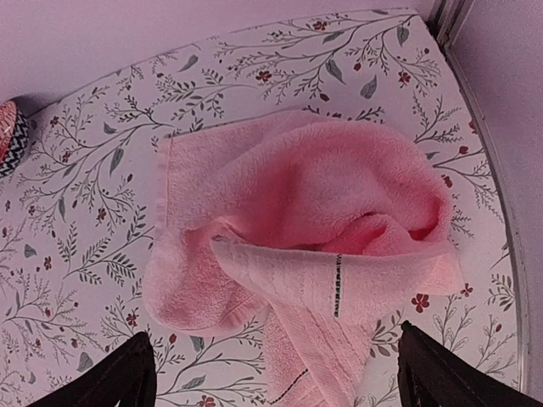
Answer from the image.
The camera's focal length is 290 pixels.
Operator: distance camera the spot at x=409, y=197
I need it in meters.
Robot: Depth: 0.193 m.
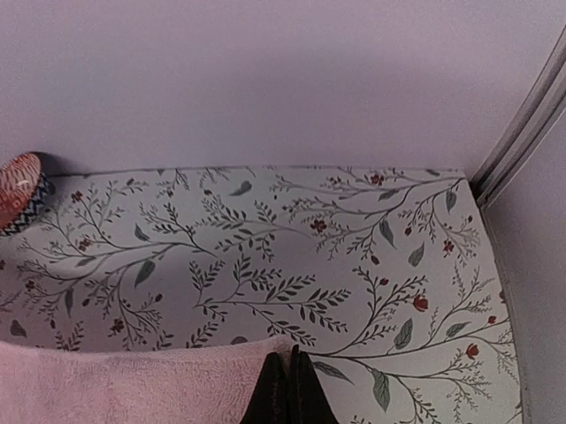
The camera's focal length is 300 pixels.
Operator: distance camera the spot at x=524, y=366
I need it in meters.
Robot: Depth: 0.218 m.
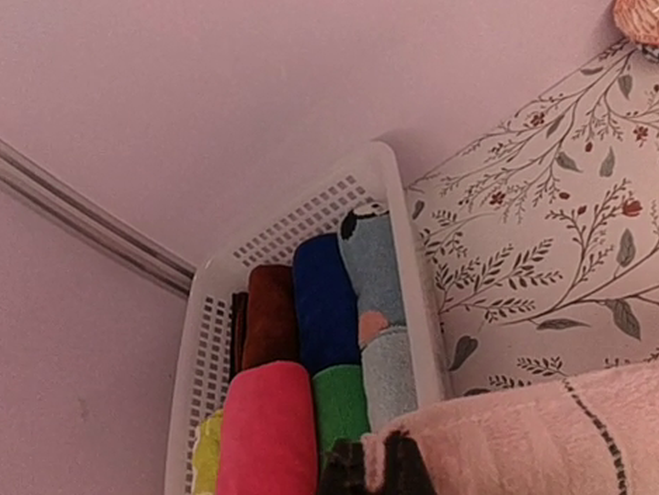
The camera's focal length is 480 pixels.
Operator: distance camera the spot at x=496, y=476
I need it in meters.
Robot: Depth: 0.108 m.
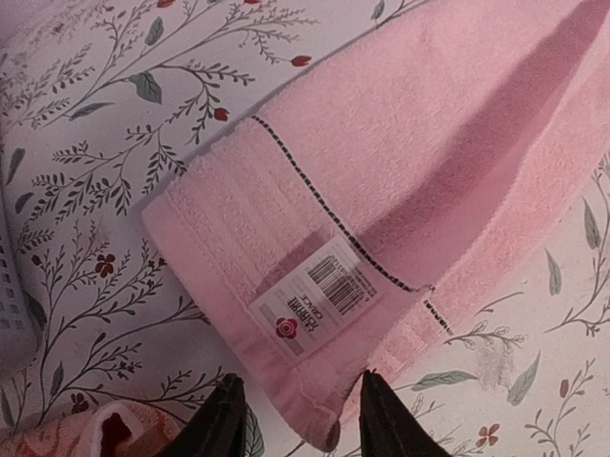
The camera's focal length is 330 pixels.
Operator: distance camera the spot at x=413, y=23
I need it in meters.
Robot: Depth: 0.177 m.
